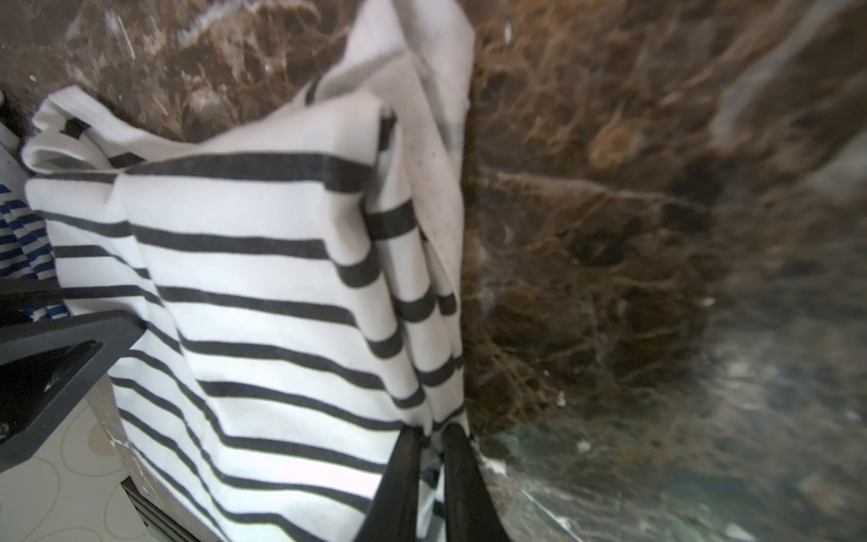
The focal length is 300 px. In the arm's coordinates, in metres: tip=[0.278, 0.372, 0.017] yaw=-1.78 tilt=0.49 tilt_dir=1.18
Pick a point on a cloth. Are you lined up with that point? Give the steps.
Cloth: pixel (263, 281)
Where the gripper would land: (434, 443)
Gap right in the picture ≈ -0.045 m
Gap up in the picture ≈ 0.048 m
Picture right, in the arm's axes = (cos(yaw), sin(yaw)) = (cos(-1.78), sin(-1.78)) = (-0.208, -0.978)
Picture up, in the arm's axes = (-sin(yaw), cos(yaw)) = (0.978, -0.208)
Move = gap right × picture right + gap up × picture up = -0.045 × (-0.208, -0.978) + 0.048 × (0.978, -0.208) = (0.056, 0.034) m
Goal = tip + move = (0.278, 0.372) + (0.056, 0.034) = (0.334, 0.406) m
Length of the move = √(0.056² + 0.034²) = 0.066 m
Lined up (within 0.02 m)? 0.066 ≥ 0.02, so no
